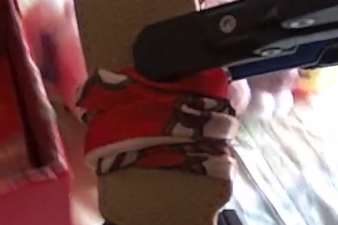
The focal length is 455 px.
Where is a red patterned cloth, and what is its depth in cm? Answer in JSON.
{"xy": [161, 125], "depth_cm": 12.8}
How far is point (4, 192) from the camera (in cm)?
21.4
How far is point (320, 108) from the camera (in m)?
0.475
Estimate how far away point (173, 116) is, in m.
0.129
